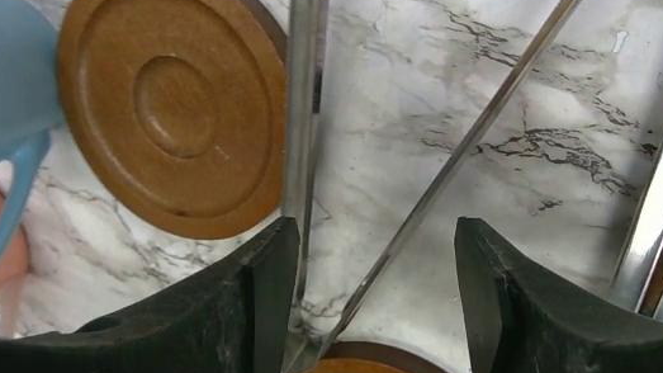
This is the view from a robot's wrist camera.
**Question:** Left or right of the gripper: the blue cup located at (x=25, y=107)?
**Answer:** Left for the blue cup located at (x=25, y=107).

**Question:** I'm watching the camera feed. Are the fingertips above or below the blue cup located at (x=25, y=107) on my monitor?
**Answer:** In the image, the fingertips are below the blue cup located at (x=25, y=107).

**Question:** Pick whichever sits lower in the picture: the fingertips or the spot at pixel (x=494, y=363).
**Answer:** The spot at pixel (x=494, y=363) is lower in the picture.

